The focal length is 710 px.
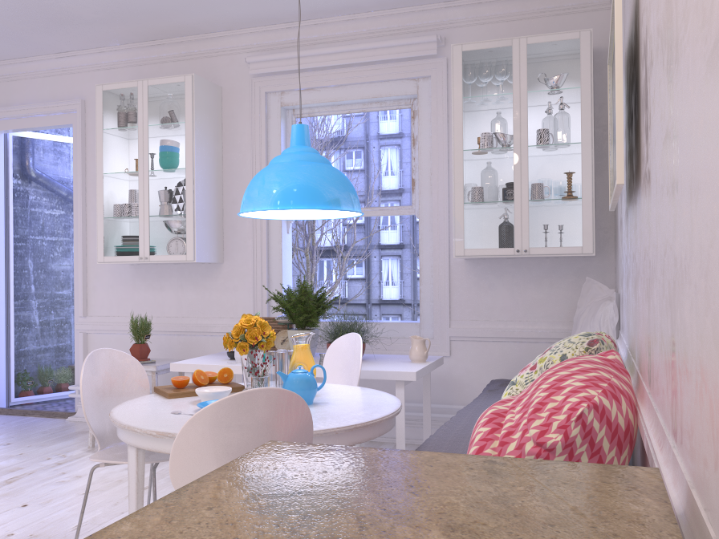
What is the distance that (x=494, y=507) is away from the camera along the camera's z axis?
0.91 m

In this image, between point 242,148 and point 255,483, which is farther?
point 242,148

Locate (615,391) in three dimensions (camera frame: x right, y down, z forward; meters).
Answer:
(0.69, 0.33, 1.93)

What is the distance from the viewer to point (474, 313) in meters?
4.71

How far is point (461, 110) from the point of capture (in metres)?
4.34

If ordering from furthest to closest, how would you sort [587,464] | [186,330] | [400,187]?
[186,330]
[400,187]
[587,464]

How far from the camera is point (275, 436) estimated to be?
193cm

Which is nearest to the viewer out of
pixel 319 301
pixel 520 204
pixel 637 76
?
pixel 637 76

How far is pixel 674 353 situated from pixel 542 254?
2983 millimetres

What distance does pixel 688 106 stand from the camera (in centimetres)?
105

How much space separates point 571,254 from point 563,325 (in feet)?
1.92

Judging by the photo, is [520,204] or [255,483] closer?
[255,483]

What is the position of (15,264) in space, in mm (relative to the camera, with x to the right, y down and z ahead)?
(-3031, -46, 6253)

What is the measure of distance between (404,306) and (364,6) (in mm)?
4189

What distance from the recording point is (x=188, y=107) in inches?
194

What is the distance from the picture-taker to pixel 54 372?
6490 millimetres

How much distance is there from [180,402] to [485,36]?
3.16 m

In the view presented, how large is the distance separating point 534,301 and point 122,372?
2647 millimetres

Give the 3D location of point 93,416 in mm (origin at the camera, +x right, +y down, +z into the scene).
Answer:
(-1067, 591, 2846)

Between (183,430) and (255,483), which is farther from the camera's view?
(183,430)

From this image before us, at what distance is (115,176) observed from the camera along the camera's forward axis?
16.8ft

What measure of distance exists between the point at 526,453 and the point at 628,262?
48.7 inches

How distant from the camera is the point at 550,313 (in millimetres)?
4559
